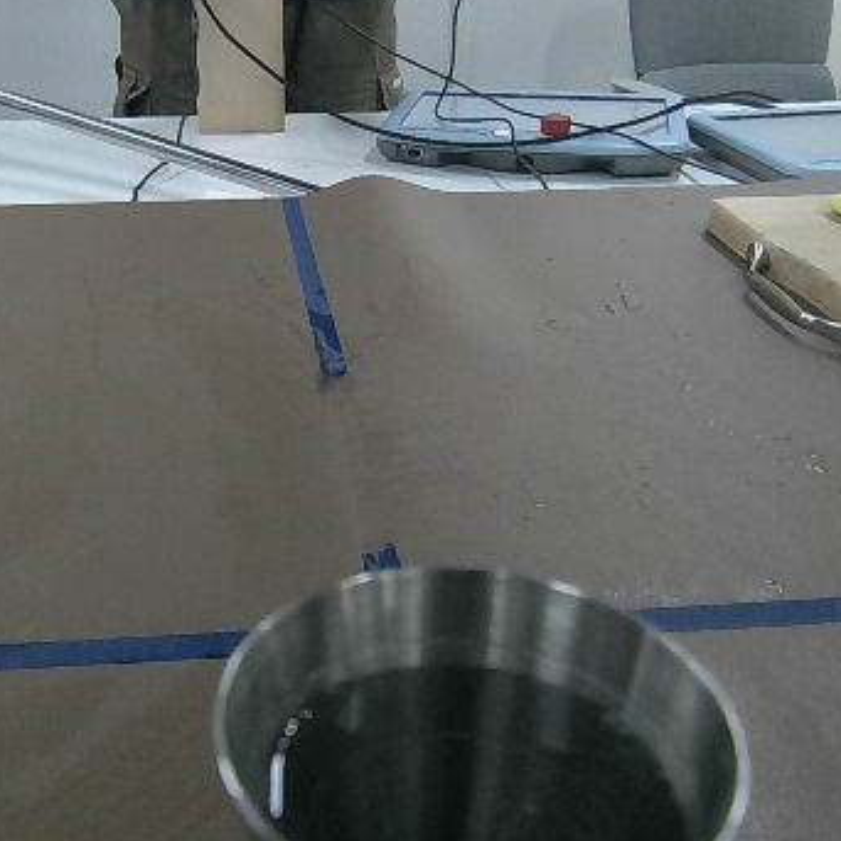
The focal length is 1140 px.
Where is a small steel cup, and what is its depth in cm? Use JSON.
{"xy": [443, 682], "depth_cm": 17.1}
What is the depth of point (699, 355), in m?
0.46
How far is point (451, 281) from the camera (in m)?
0.53
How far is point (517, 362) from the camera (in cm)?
45.4
